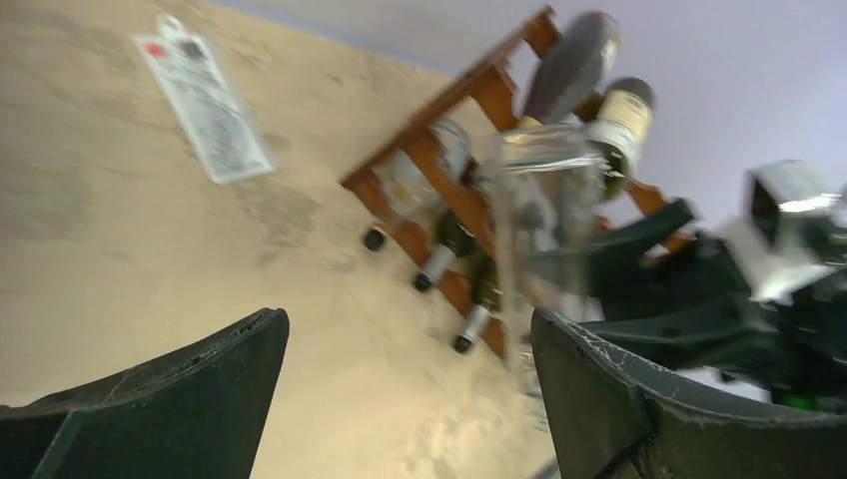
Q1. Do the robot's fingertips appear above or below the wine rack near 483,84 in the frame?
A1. below

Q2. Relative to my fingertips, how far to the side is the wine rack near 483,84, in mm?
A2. right 59 mm

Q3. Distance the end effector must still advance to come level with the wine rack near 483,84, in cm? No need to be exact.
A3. 30 cm

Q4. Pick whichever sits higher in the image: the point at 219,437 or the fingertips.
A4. the fingertips

